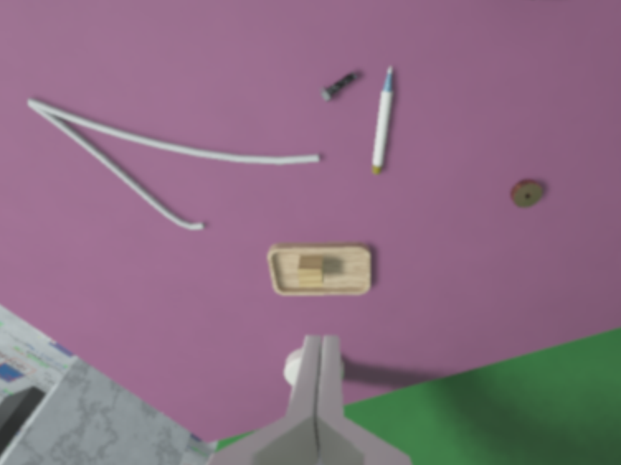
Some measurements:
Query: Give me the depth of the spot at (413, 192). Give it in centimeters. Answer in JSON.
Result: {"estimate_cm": 40.2}
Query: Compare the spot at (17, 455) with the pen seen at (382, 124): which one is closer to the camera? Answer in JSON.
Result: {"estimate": "pen seen at (382, 124)"}
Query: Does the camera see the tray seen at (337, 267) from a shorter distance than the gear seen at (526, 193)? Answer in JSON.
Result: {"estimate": false}
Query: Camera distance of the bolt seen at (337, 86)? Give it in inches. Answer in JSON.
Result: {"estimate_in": 13.5}
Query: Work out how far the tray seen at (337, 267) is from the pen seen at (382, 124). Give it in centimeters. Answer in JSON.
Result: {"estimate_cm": 19.0}
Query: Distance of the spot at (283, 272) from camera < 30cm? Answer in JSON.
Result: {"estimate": false}
